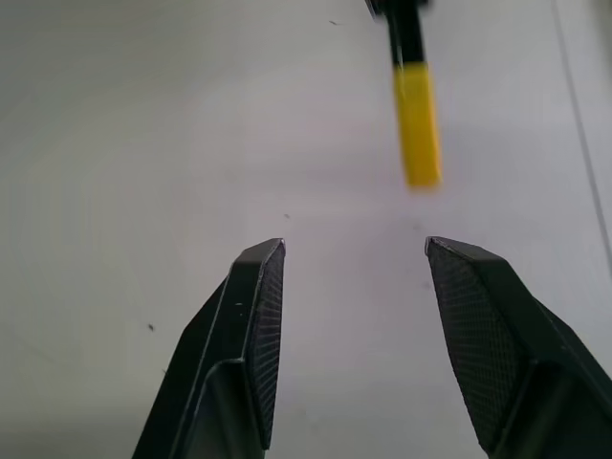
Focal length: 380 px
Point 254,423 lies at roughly 3 inches from the camera.
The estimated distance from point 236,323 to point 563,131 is 10 inches.
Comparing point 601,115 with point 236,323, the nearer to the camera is point 236,323.
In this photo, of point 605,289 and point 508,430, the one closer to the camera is point 508,430.
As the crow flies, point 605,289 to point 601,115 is 4 inches.
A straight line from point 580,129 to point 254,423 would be 11 inches long.
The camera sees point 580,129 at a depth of 9 inches.
